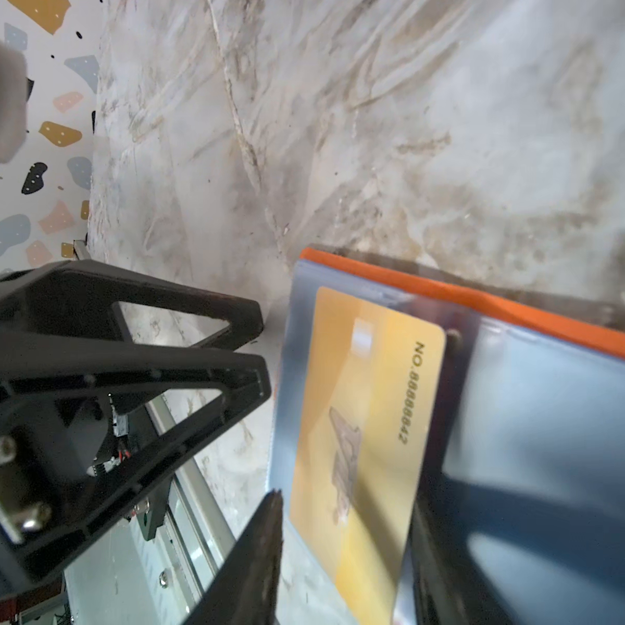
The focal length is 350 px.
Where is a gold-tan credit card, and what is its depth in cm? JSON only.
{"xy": [375, 357], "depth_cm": 9.6}
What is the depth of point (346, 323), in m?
0.105
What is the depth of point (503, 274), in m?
0.090
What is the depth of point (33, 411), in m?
0.093
